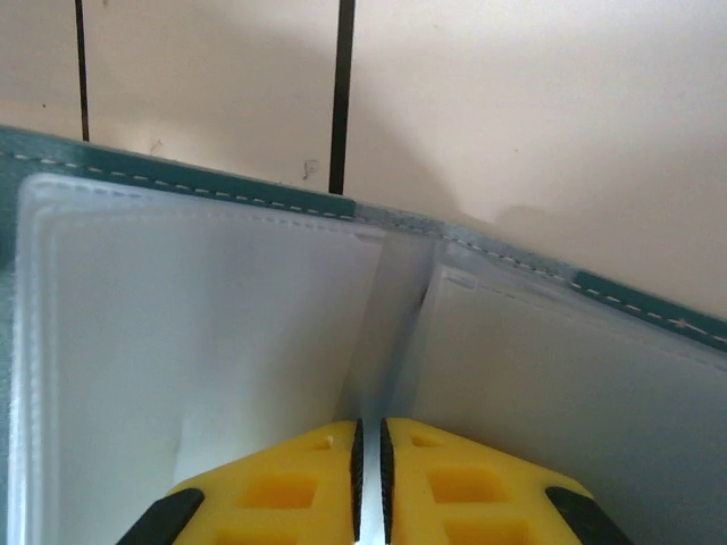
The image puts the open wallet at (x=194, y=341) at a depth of 0.072 metres.
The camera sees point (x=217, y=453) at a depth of 0.078 metres.
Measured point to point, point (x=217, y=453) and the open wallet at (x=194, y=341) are 0.021 metres apart.
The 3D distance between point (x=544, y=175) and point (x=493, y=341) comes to 0.030 metres.
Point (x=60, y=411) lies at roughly 0.065 metres from the camera.
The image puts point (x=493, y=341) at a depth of 0.080 metres.
